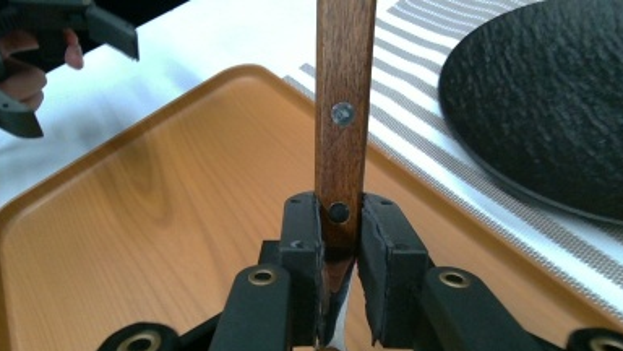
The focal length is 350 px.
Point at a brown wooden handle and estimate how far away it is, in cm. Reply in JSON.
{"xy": [349, 114], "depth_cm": 8.1}
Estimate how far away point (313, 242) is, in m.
0.073
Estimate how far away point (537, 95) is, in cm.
24.4
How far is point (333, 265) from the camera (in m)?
0.093
